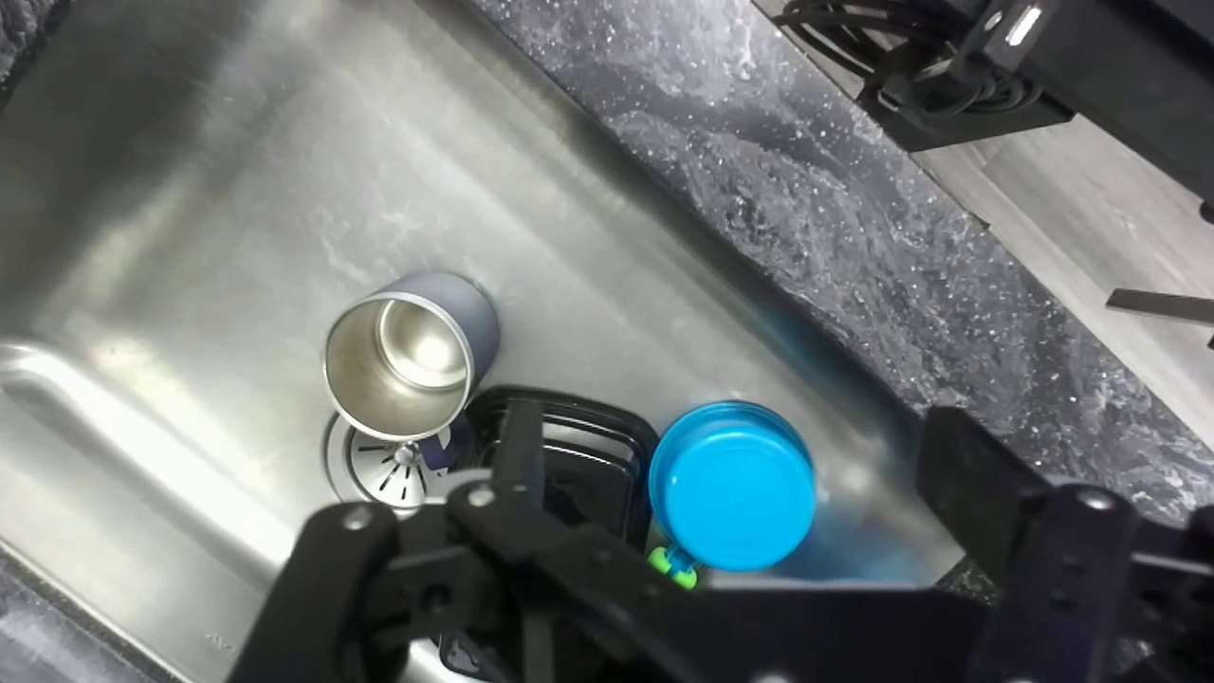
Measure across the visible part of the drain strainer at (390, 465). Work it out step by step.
Actual span: about 8.9 cm
Endpoints: (325, 457), (446, 472)
Span in the image = sqrt((446 - 325)^2 + (472 - 457)^2) = 122 px
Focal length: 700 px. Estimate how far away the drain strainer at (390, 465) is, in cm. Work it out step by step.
Depth = focal length * actual span / span in the image = 700 * 8.9 / 122 = 51.1 cm
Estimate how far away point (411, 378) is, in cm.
49.4
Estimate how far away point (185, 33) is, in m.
0.429
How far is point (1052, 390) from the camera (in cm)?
34.5
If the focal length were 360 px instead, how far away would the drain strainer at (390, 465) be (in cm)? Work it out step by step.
Depth = focal length * actual span / span in the image = 360 * 8.9 / 122 = 26.3 cm
